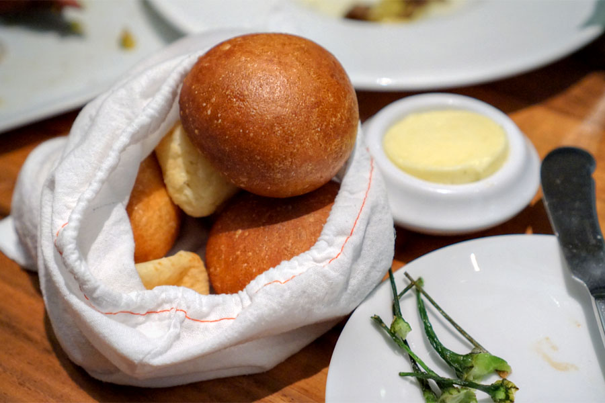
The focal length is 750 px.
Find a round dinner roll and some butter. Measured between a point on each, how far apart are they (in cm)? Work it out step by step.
Round dinner roll: pixel (270, 112), depth ≈ 30.0 cm
Butter: pixel (447, 146), depth ≈ 37.7 cm
Offset across the image ≈ 8.6 cm
Depth offset = 37.7 - 30.0 = 7.7 cm
Total distance = sqrt(offset across the image^2 + depth offset^2) = sqrt(8.6^2 + 7.7^2) = 11.5 cm
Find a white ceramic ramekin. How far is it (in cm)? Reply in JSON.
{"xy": [455, 197], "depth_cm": 35.6}
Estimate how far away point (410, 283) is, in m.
0.325
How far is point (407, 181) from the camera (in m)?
0.360
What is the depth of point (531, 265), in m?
0.340
